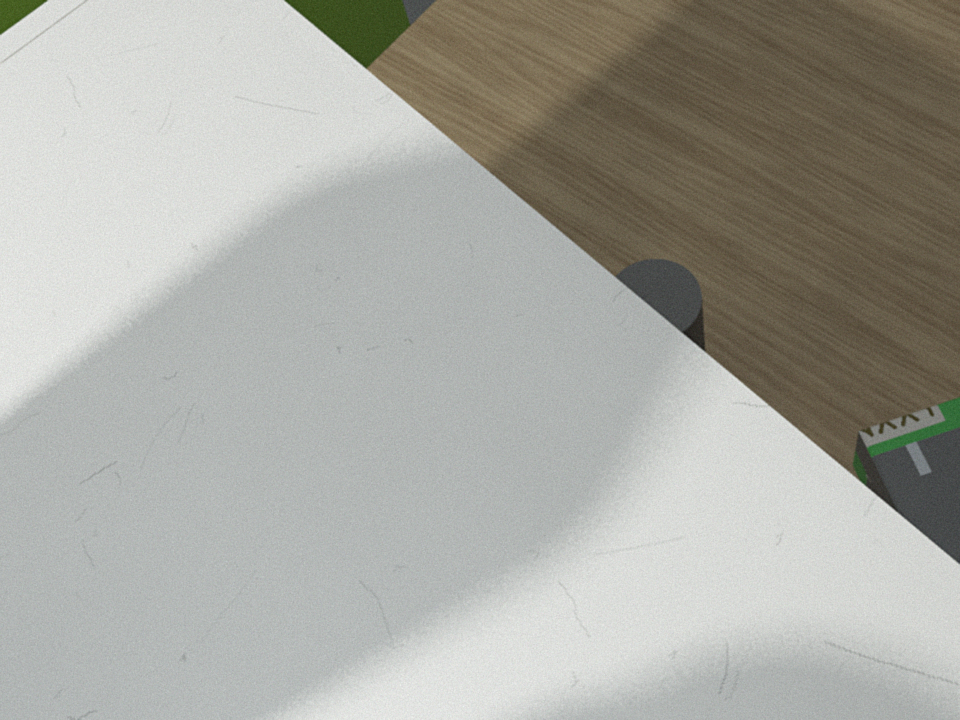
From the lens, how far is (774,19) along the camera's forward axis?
0.559 metres

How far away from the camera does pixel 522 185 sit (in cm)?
54.2

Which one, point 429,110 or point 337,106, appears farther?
point 429,110

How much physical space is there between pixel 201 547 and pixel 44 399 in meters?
0.049

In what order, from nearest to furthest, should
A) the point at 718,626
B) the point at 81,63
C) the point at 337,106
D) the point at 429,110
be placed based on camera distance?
1. the point at 718,626
2. the point at 337,106
3. the point at 81,63
4. the point at 429,110

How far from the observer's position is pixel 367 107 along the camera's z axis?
0.875 feet

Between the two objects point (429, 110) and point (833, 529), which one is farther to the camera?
point (429, 110)

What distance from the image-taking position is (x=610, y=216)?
52.6cm

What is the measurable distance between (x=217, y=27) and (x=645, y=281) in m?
0.217

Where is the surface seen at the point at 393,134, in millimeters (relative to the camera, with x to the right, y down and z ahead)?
(-18, -47, 262)

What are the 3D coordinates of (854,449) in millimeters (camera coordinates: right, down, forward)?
(136, 32, 459)

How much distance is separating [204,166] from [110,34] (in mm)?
50

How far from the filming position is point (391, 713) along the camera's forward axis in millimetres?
205

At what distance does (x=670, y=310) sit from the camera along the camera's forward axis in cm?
45.4

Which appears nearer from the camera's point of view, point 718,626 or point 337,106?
point 718,626

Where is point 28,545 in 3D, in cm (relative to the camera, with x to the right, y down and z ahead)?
(-8.3, 3.4, 23.2)

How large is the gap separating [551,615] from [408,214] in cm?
8.7

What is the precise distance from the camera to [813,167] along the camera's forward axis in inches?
20.44

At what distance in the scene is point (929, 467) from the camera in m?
0.419

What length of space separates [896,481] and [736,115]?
0.189 m

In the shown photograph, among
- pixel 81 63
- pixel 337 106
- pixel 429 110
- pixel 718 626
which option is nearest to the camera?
pixel 718 626

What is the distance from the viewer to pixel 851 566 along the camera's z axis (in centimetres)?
20.3

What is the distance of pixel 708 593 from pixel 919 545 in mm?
34
